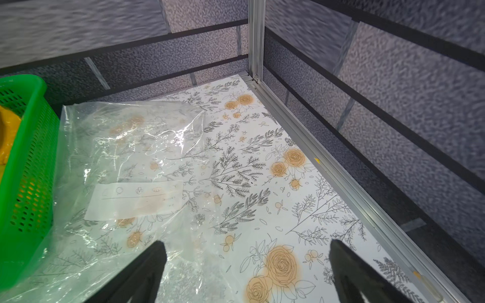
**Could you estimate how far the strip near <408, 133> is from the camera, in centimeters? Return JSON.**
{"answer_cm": 23.4}

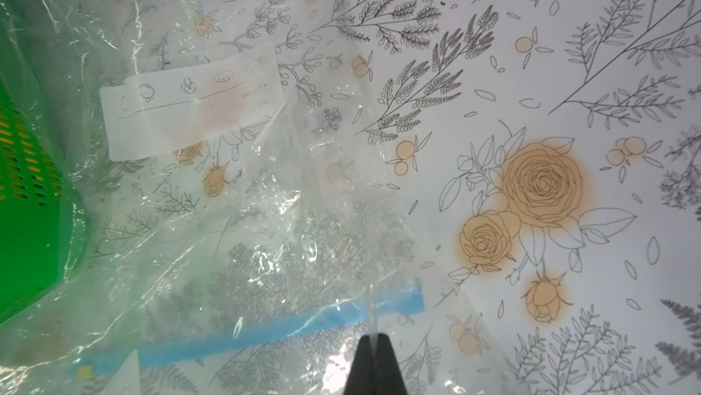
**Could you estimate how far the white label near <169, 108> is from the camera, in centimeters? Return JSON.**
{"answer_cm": 21.8}

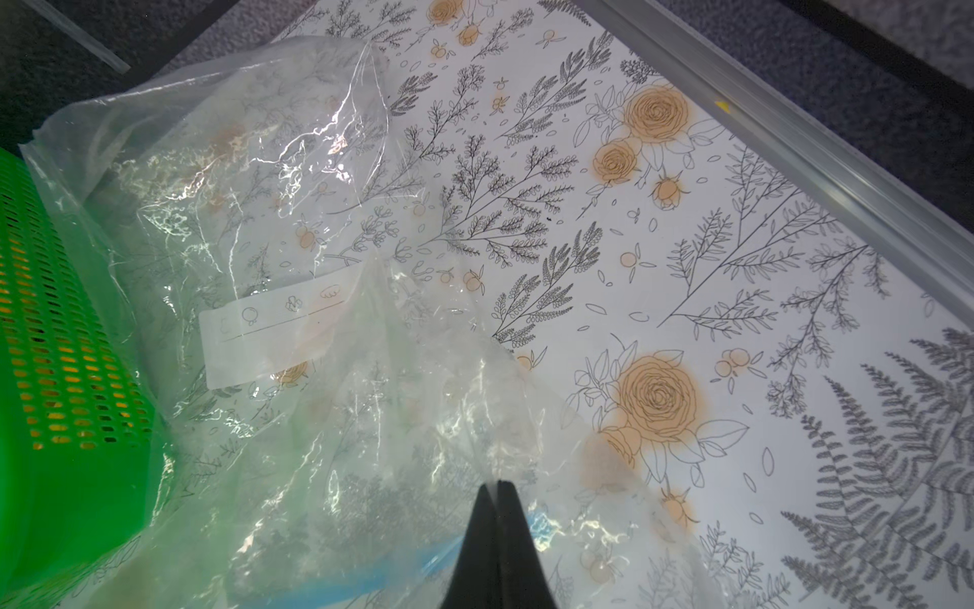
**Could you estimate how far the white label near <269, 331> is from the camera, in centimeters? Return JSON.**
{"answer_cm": 25.6}

